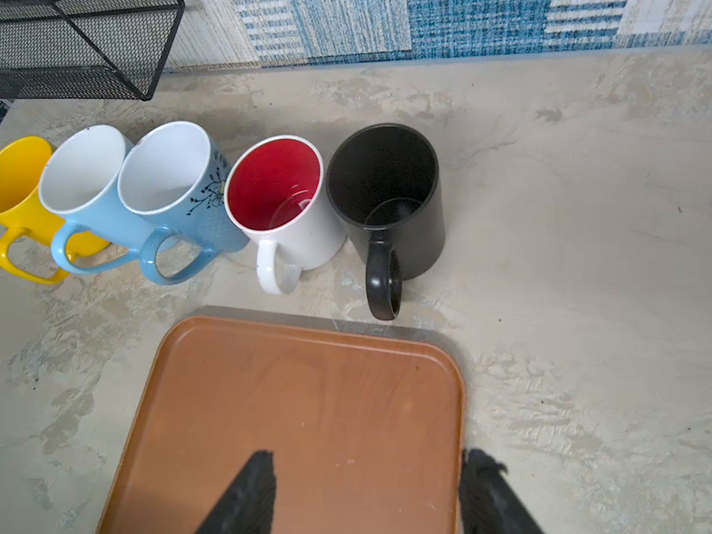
Which vertical edge of the picture, right or left, is nearest to the pale blue cup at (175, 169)?
left

Reading this photo right to left, which comes first, the pale blue cup or the black mug?
the black mug

